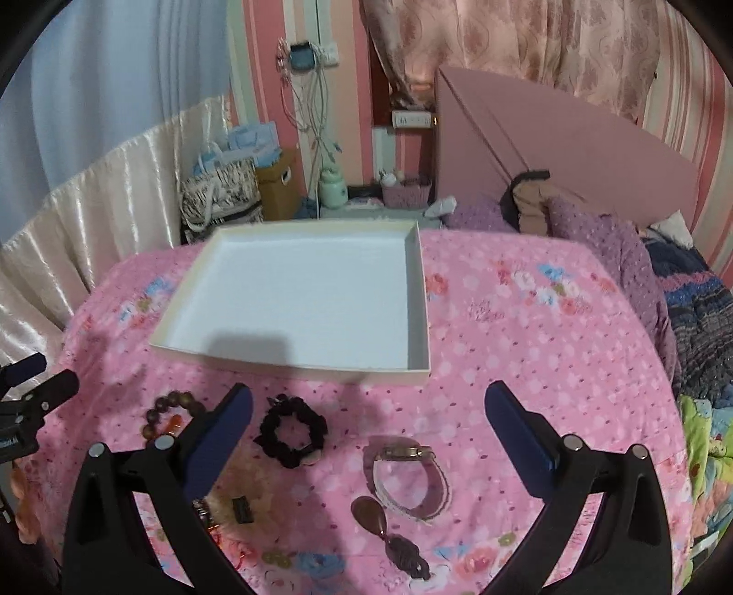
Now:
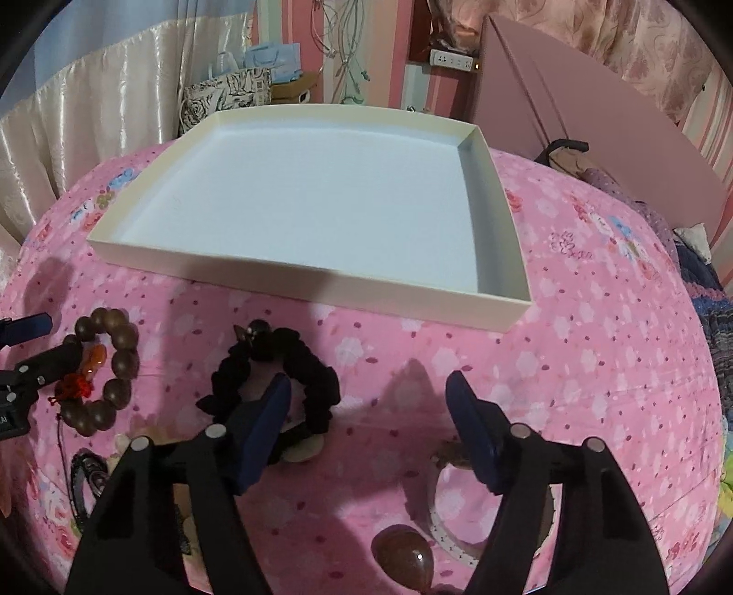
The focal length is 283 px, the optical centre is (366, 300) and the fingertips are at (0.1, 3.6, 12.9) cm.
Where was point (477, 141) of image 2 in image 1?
[416, 236]
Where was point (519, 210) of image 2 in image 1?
[445, 291]
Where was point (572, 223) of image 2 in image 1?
[492, 290]
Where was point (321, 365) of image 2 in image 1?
[316, 415]
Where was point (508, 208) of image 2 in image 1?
[427, 298]
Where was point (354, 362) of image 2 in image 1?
[335, 411]
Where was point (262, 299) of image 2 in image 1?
[280, 380]
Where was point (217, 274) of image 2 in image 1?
[250, 368]
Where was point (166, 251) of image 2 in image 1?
[217, 357]
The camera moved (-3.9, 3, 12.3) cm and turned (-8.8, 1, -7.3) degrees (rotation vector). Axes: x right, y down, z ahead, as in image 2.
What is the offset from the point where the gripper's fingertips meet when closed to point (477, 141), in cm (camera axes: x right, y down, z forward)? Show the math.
In image 1: (416, 236)
Lens distortion: too large to triangulate
Depth by eye ~ 24.6 cm
Right of the camera ~ 11.6 cm
Down from the camera ~ -16.6 cm
Offset = (right, down, depth) - fingertips = (11.6, -16.6, 24.6) - (0.1, 3.6, 12.9) = (11.5, -20.2, 11.7) cm
Between the fingers? no
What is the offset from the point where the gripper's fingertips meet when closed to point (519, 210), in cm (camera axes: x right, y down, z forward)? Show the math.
In image 1: (445, 291)
Lens distortion: too large to triangulate
Depth by eye ~ 21.8 cm
Right of the camera ~ 13.7 cm
Down from the camera ~ -8.0 cm
Offset = (right, down, depth) - fingertips = (13.7, -8.0, 21.8) - (0.1, 3.6, 12.9) = (13.6, -11.6, 8.9) cm
Between the fingers? no
